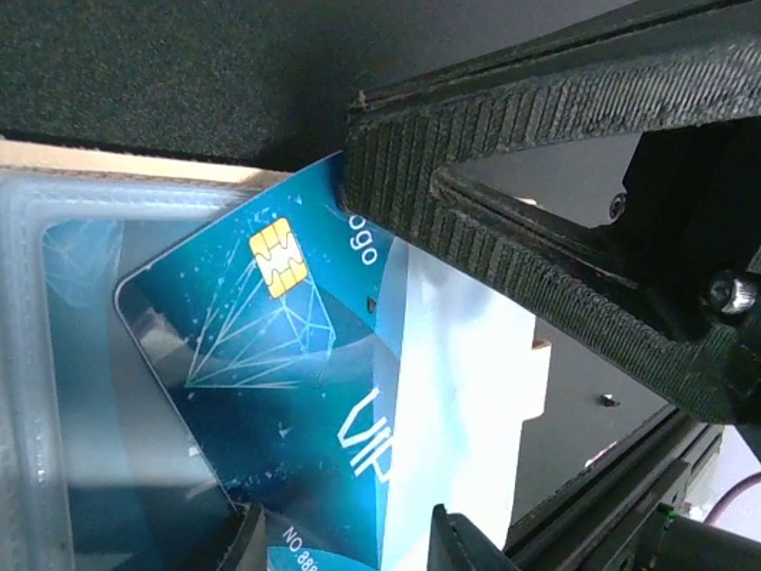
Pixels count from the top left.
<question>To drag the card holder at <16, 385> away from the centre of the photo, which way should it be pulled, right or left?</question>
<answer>left</answer>
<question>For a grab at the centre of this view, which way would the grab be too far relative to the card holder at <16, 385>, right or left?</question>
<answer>right</answer>
